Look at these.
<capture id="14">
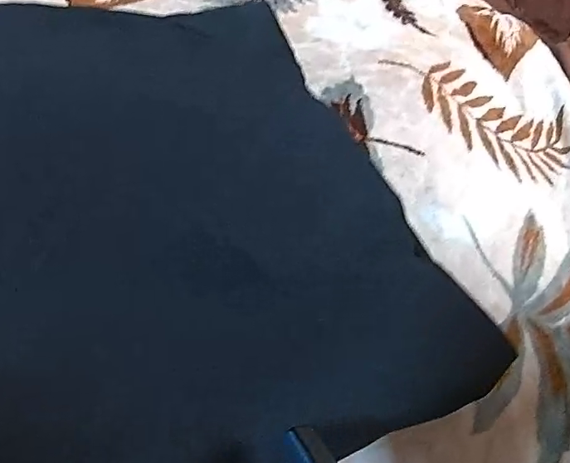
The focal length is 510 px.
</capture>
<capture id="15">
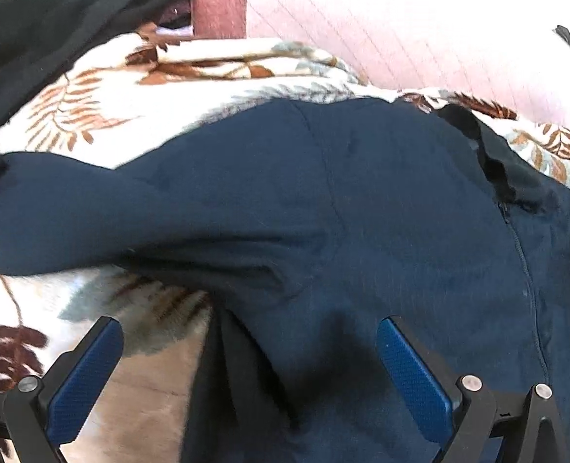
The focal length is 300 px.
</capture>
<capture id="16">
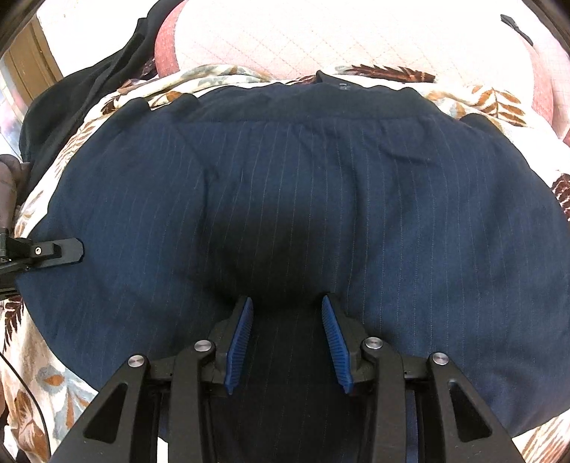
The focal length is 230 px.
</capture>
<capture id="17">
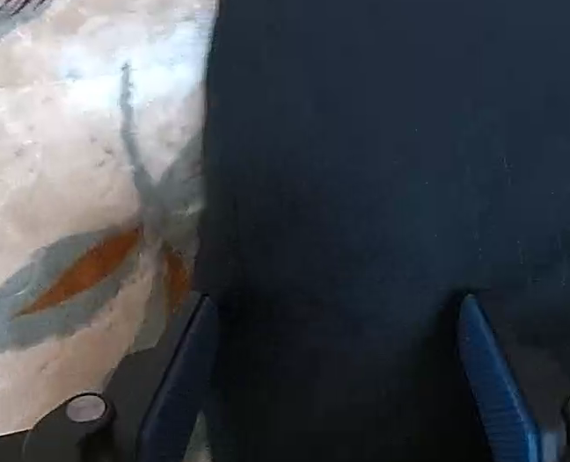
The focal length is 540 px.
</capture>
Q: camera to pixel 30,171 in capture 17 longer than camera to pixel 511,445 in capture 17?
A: yep
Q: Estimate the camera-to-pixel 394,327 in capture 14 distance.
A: about 16.9cm
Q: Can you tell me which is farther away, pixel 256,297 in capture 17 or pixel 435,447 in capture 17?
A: pixel 256,297 in capture 17
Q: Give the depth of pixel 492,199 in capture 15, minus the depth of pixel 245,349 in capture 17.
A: 8.3cm
